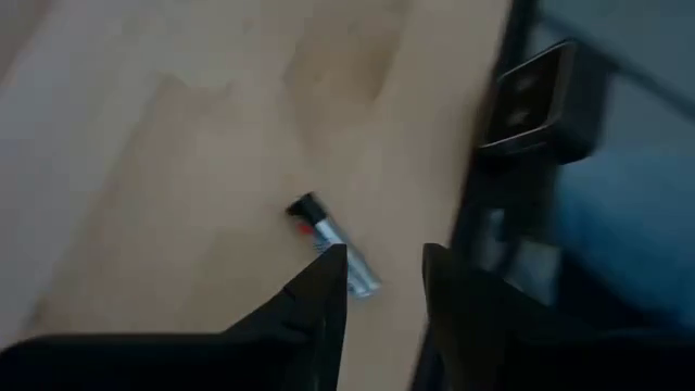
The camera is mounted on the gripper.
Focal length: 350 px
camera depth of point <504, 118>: 6 inches.
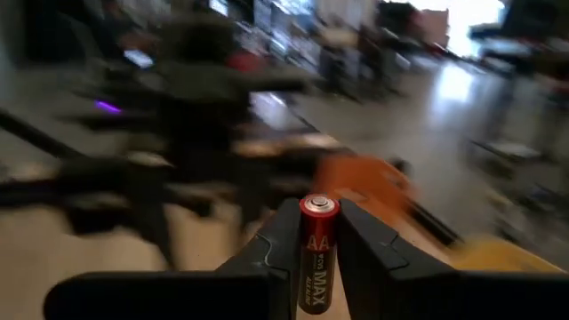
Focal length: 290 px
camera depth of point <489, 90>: 153 inches.
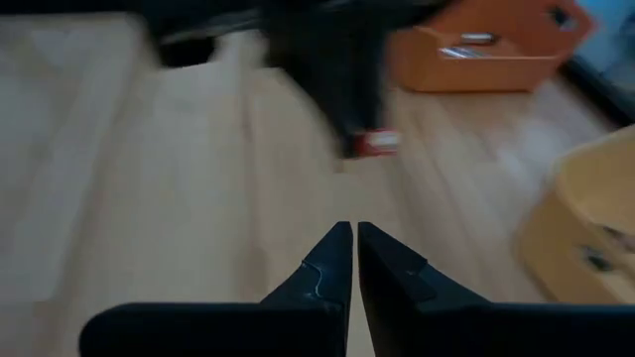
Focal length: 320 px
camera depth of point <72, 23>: 17 inches.
